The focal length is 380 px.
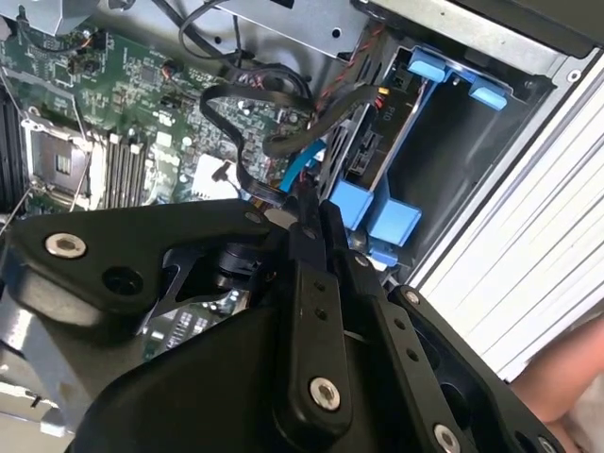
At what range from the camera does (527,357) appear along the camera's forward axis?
1.594 ft

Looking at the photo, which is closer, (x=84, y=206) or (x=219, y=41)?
(x=219, y=41)

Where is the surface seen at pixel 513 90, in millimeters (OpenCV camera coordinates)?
(98, -62, 171)

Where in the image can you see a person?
[567,377]

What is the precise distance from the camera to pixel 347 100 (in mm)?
177

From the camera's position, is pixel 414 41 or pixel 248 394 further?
pixel 414 41

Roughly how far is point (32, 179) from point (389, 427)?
452 millimetres

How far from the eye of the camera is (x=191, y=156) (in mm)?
359

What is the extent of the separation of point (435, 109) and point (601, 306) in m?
0.370

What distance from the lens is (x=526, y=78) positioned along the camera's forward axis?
166 millimetres

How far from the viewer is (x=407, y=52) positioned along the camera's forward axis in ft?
0.557

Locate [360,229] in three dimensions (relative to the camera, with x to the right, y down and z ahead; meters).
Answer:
(0.037, 0.003, 0.233)

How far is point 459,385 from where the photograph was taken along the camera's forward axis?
9.4cm

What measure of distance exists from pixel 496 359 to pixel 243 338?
0.517 meters

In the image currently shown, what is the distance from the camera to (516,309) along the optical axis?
43.9 centimetres

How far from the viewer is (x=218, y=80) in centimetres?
31.8

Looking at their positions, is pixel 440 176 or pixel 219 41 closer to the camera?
pixel 440 176

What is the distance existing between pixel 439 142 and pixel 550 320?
32.4cm
